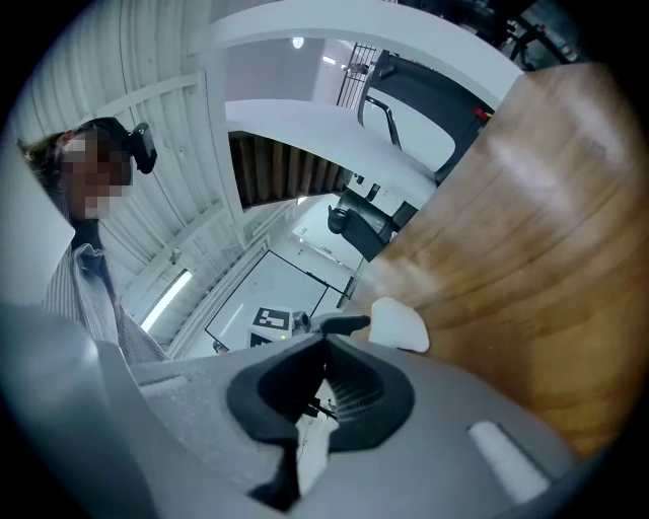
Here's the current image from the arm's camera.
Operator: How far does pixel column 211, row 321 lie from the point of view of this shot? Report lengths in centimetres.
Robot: 132.6cm
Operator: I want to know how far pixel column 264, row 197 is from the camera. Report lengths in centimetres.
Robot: 255.2cm
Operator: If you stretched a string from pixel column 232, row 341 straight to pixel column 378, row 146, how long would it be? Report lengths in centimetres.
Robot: 232.5cm
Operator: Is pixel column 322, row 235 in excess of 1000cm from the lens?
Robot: no
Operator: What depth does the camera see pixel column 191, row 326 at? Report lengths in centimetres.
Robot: 209.9cm
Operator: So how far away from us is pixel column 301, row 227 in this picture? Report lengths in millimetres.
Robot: 4077mm
